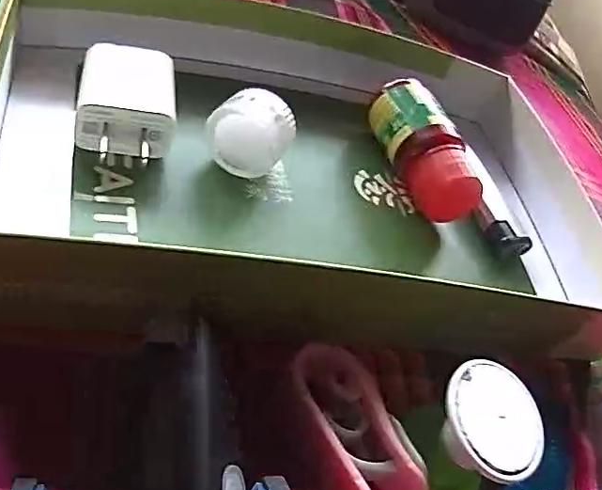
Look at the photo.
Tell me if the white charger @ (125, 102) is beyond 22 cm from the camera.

No.

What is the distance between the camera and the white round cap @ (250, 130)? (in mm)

188 mm.

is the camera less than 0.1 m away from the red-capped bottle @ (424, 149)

No.

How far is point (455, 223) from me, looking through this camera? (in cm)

24.1 cm.

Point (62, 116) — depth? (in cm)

19.1 cm.

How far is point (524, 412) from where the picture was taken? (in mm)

146 mm.

